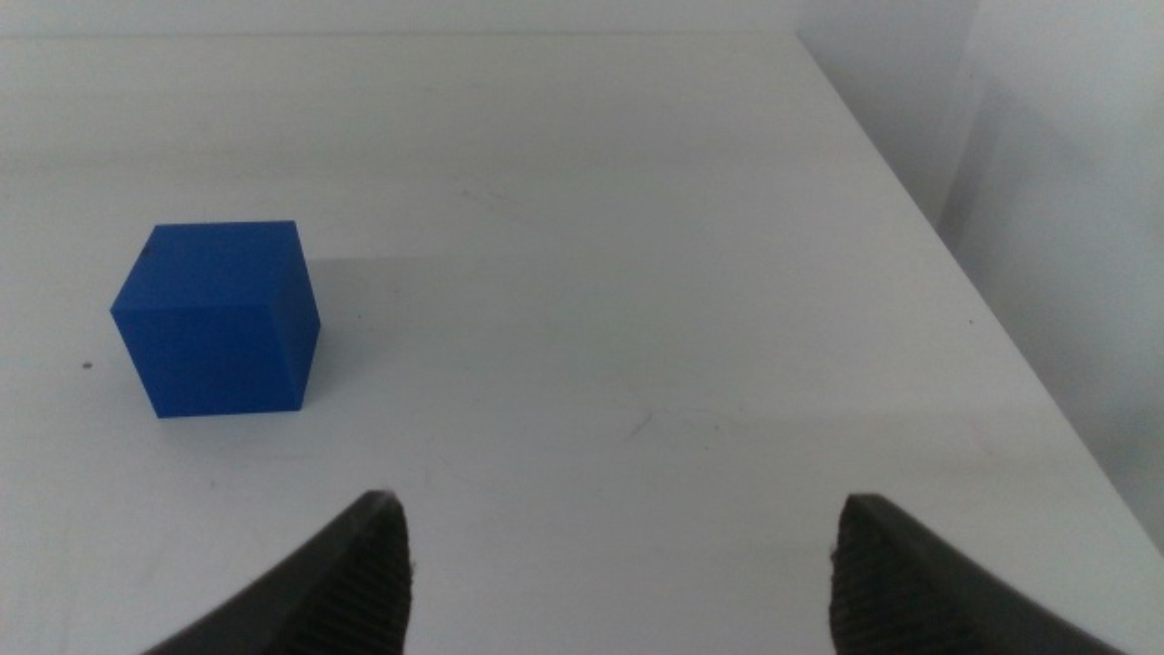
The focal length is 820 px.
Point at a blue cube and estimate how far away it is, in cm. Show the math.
Position in the image: (219, 319)
Edges: (115, 323), (317, 314)
Span in the image = √((317 - 115)² + (323 - 314)²) = 202 px
Physical span ≈ 7.2 cm
Depth = focal length · physical span / span in the image = 820 · 7.2 / 202 = 29.2 cm
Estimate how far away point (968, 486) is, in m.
0.28
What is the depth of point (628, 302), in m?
0.36
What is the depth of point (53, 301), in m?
0.35
